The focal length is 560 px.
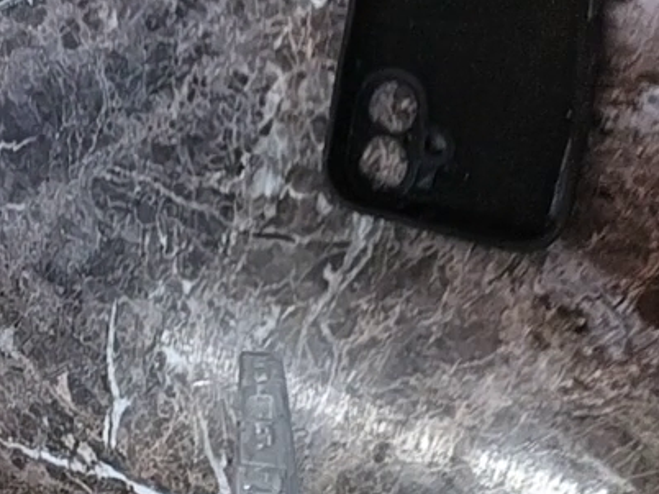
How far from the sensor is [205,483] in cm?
21.3

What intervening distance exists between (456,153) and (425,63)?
29 millimetres

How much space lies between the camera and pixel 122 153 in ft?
0.725

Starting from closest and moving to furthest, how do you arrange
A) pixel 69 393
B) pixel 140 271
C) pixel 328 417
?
pixel 328 417 < pixel 140 271 < pixel 69 393

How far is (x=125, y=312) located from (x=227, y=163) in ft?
0.265

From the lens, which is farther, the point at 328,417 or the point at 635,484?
the point at 328,417

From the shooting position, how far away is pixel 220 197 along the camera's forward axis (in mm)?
201

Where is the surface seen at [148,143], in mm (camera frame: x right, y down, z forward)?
(-72, -42, 215)

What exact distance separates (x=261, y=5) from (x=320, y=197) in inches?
2.90

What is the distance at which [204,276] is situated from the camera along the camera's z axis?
206 mm

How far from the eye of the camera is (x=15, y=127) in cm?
25.5

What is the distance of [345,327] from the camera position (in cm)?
18.3

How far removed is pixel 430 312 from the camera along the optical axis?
6.72 inches

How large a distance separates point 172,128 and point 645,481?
207 mm

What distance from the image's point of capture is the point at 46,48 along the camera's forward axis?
24.1 cm

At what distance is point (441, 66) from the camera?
0.519 ft

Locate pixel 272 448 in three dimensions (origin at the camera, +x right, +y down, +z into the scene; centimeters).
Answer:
(-0.9, 3.4, 9.1)

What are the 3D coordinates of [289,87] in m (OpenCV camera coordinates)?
(-0.013, -0.054, 0.186)

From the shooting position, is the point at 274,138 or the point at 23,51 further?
the point at 23,51

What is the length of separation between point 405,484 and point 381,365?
1.67 inches

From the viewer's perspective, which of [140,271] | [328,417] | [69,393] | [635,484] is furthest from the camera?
[69,393]

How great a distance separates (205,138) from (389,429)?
122 millimetres

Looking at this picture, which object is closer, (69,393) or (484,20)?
(484,20)
